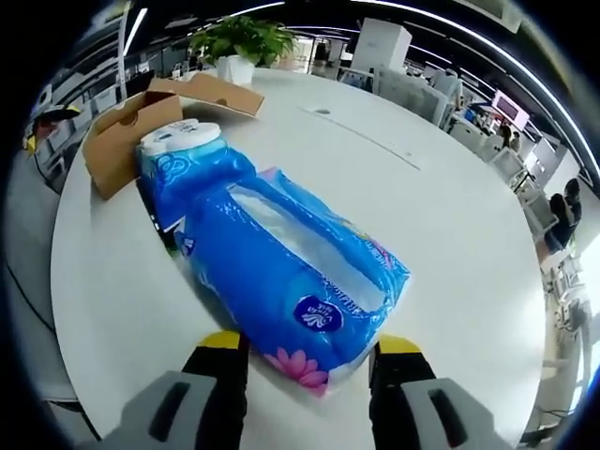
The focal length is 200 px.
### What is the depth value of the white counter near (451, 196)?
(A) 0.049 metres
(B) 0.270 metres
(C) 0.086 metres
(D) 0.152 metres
B

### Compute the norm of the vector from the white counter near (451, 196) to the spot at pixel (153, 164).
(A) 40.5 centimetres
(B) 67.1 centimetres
A

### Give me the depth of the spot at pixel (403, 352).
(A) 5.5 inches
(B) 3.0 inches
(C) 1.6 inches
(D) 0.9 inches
B

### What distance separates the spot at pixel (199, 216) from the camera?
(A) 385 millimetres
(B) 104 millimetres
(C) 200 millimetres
B

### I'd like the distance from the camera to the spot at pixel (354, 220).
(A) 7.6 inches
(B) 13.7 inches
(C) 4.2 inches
A

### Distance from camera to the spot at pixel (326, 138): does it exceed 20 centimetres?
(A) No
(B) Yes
B

